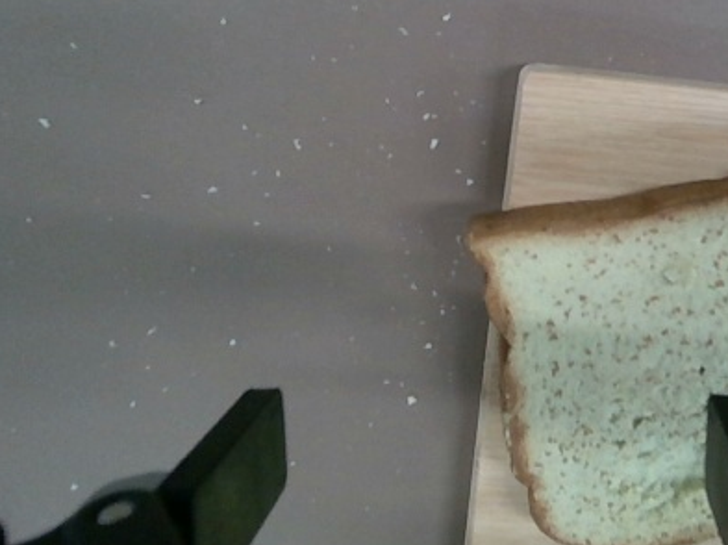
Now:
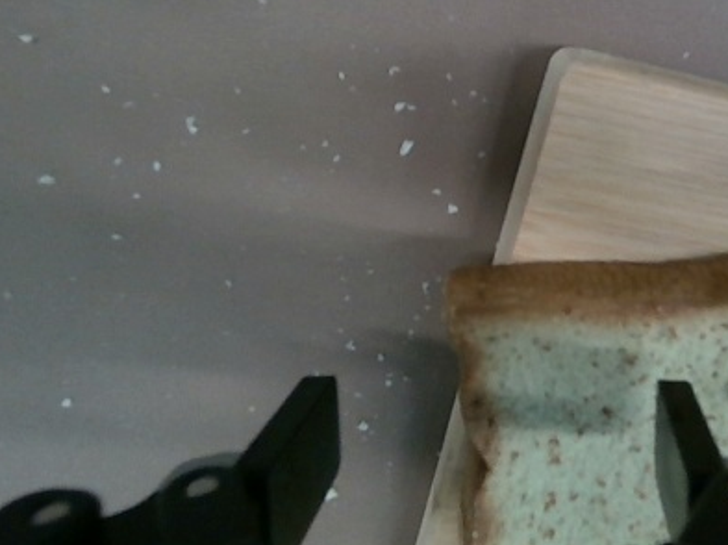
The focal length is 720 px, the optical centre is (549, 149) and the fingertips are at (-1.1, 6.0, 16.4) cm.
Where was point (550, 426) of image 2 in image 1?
[546, 312]
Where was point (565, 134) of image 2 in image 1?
[531, 118]
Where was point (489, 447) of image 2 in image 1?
[508, 330]
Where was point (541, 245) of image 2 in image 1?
[528, 195]
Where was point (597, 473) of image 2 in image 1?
[584, 344]
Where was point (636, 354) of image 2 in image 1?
[595, 256]
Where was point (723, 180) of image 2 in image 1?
[644, 137]
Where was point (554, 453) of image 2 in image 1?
[552, 331]
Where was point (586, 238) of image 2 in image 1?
[557, 187]
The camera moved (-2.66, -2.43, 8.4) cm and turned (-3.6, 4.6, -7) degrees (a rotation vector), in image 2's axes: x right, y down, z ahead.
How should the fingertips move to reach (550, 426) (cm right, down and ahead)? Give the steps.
Match in image 1: (546, 312)
Lens distortion: small
Corrected for the turn = (546, 312) rotated by (3.6, -4.6, 7) degrees = (472, 261)
Shift in y = 261 − 426 = -165 px
Pixels from centre = 261 − 149 = 112 px
Depth = (focal length × move down − pixels from centre × move ahead) ÷ shift = (720 × (-2.43) − 112 × 8.4) ÷ (-165) = (-1749.6 − 940.8) ÷ (-165) = -2690.4 ÷ (-165) = 16.3 cm
Right of the camera = (x − centre x) × depth ÷ focal length = (550 − 549) × 16.3 ÷ 720 = 0.0 cm
Down from the camera = (y − centre y) × depth ÷ focal length = (426 − 149) × 16.3 ÷ 720 = 6.3 cm
Offset = (right, down, depth) − fingertips = (0.0, 6.3, 16.3) − (-1.1, 6.0, 16.4) = (1.1, 0.3, -0.1) cm
Would the fingertips close on that exact spot? yes
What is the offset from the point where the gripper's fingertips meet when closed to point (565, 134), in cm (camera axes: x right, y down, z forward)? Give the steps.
Match in image 1: (531, 118)
Lens distortion: small
Corrected for the turn = (531, 118) rotated by (3.6, -4.6, 7) degrees = (480, 67)
Shift in x = 480 − 565 = -85 px
Pixels from centre = 480 − 549 = -69 px
Depth = (focal length × move right − pixels from centre × move ahead) ÷ shift = (720 × (-2.66) − (-69) × 8.4) ÷ (-85) = (-1915.2 − (-579.6)) ÷ (-85) = -1335.6 ÷ (-85) = 15.7 cm
Right of the camera = (x − centre x) × depth ÷ focal length = (565 − 549) × 15.7 ÷ 720 = 0.3 cm
Down from the camera = (y − centre y) × depth ÷ focal length = (134 − 149) × 15.7 ÷ 720 = -0.3 cm
Offset = (right, down, depth) − fingertips = (0.3, -0.3, 15.7) − (-1.1, 6.0, 16.4) = (1.4, -6.3, -0.7) cm
Would the fingertips close on that exact spot? no
